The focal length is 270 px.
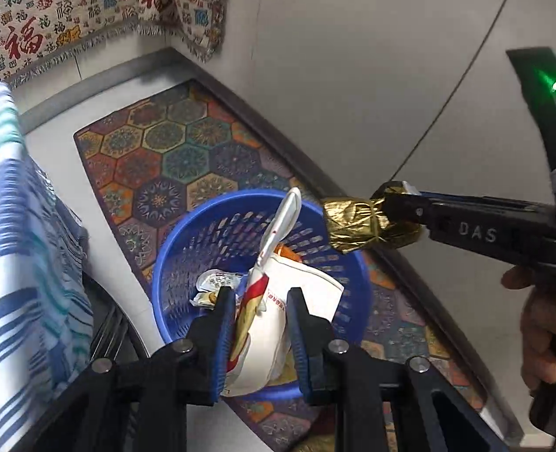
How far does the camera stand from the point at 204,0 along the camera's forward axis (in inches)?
17.54

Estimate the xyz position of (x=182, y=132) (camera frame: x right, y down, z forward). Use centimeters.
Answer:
(-27.2, -26.9, 69.8)

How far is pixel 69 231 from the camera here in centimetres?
37.1

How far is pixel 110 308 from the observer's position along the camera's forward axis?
0.42 m

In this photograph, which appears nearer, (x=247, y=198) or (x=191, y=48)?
(x=247, y=198)

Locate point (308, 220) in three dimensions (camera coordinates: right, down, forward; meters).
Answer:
(0.039, -0.007, 0.345)

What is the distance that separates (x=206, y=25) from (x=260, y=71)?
201 mm

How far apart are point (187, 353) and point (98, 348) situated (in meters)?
0.37

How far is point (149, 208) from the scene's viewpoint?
0.57 metres

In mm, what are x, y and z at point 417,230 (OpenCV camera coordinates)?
(83, 3, 144)

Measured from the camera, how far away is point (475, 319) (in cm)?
40.1

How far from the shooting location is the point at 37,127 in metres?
0.61

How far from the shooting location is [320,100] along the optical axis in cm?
45.8

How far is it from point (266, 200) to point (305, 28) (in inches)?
12.72

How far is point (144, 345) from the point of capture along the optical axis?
416 millimetres

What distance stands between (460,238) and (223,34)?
2.247 ft

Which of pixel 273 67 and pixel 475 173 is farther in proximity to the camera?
pixel 273 67

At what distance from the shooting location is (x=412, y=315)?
22.16 inches

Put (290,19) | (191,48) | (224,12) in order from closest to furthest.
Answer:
(290,19) → (224,12) → (191,48)

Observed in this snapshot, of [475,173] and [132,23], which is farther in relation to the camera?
[132,23]

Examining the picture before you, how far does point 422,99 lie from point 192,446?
0.67m

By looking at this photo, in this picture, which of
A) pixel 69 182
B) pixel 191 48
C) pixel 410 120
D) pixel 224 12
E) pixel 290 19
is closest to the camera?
pixel 410 120

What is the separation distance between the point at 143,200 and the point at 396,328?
66.1cm
